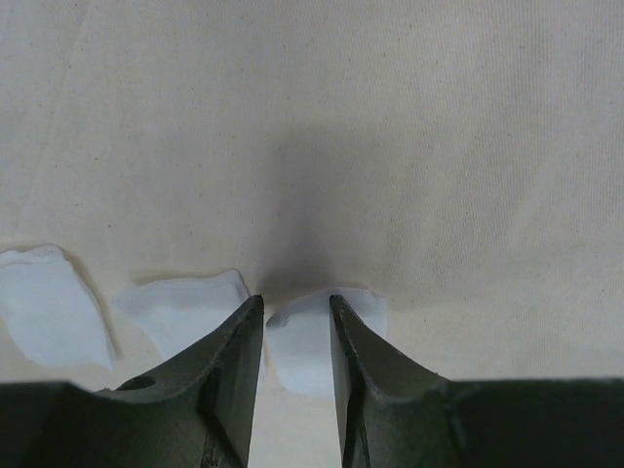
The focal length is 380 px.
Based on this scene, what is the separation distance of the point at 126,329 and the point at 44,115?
97 millimetres

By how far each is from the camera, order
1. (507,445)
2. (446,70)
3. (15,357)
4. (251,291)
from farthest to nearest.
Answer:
1. (15,357)
2. (251,291)
3. (446,70)
4. (507,445)

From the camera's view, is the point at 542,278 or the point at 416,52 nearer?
the point at 416,52

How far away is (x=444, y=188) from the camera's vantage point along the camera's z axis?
0.394ft

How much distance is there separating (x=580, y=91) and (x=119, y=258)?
6.36 inches

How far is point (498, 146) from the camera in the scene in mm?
111

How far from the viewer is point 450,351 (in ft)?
0.54

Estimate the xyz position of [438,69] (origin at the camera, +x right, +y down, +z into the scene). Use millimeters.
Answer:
(32, -44, 100)

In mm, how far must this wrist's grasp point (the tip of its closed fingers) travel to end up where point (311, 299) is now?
7

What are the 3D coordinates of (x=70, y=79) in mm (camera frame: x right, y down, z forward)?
(-71, -45, 108)

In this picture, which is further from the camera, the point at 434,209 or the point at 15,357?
the point at 15,357

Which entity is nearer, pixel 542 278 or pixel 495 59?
pixel 495 59

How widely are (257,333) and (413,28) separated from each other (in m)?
0.10

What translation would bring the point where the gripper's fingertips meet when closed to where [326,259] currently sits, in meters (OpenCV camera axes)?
(0.011, -0.016, -0.008)

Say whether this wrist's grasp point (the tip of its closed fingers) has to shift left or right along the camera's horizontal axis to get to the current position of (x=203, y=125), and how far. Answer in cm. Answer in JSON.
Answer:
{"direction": "left", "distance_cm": 2.6}

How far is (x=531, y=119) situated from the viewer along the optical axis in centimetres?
10.6

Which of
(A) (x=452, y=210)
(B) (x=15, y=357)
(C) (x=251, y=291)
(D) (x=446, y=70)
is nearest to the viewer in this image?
(D) (x=446, y=70)

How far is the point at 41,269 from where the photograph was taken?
0.15 meters

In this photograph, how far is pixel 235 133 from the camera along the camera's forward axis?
0.12 metres

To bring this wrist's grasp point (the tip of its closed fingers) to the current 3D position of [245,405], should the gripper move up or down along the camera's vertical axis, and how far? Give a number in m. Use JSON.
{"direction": "down", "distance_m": 0.021}

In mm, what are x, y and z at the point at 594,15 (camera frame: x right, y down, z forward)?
(66, -53, 91)

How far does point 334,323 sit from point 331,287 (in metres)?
0.03

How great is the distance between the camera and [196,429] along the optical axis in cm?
5.9

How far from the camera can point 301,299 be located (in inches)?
6.03

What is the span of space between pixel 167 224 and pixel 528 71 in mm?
122

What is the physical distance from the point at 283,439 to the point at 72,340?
0.13 meters

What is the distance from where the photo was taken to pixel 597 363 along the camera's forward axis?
6.42 inches
